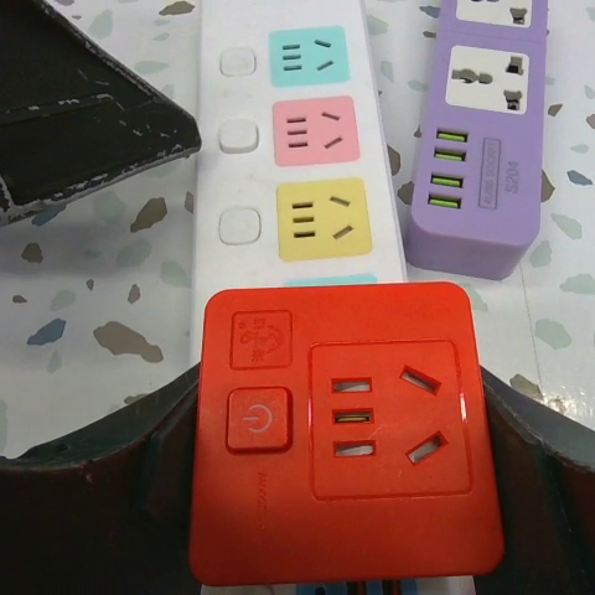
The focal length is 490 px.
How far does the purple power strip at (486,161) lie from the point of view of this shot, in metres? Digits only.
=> 0.182
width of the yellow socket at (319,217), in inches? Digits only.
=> 1.2
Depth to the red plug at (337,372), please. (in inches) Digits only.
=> 3.9
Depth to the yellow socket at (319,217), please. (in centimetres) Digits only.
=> 17.1
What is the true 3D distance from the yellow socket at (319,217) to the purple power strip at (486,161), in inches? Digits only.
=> 2.6
